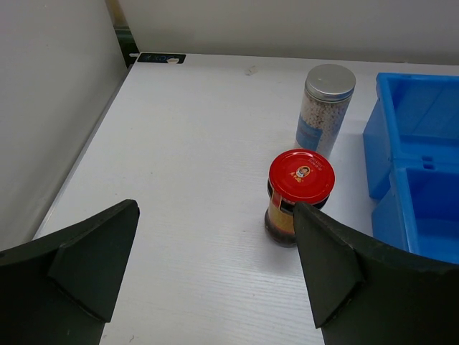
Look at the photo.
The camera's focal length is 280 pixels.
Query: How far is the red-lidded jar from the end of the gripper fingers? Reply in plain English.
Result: Straight-line range from the fingertips to the red-lidded jar: 16.0 cm.
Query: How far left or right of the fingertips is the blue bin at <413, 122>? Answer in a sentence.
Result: The left/right displacement of the blue bin at <413, 122> relative to the tool tip is 30.2 cm right.
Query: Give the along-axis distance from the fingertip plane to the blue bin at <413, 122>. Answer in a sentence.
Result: The fingertips would come level with the blue bin at <413, 122> after a forward move of 26.3 cm.
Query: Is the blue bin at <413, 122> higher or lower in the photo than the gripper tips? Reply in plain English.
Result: In the photo, the blue bin at <413, 122> appears higher than the gripper tips.
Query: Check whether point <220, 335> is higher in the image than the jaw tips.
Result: No.
